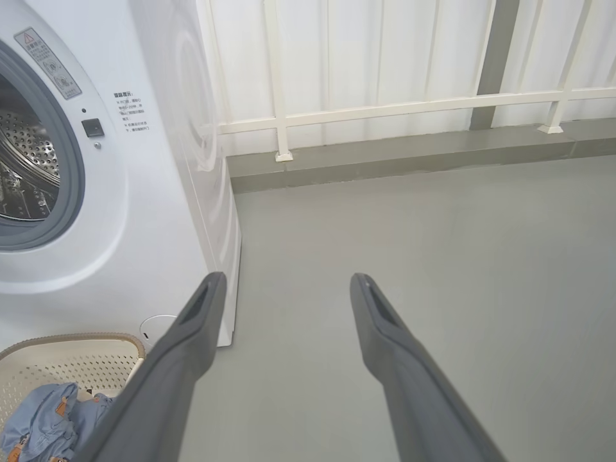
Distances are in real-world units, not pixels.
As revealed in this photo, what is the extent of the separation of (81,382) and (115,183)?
15.13 inches

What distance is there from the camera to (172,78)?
0.396 metres

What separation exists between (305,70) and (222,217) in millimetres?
711

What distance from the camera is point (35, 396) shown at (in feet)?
1.361

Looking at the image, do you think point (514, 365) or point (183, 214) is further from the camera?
point (514, 365)

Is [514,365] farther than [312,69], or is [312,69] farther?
[312,69]

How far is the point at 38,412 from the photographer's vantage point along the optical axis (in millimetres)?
390

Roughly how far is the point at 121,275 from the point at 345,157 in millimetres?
916

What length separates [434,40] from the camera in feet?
3.543

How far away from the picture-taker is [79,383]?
523mm

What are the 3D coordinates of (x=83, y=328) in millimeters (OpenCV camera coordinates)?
(-393, 172, 518)

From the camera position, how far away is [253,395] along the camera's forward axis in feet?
1.730

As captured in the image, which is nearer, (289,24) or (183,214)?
(183,214)

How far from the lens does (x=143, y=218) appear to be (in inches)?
16.45

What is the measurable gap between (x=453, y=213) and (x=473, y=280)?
0.886 ft

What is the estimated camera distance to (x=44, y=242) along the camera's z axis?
0.436m

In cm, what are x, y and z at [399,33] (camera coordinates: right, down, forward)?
(29.9, -65.2, 107.1)

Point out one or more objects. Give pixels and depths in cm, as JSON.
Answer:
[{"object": "clothes", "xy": [42, 420], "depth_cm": 38.4}]
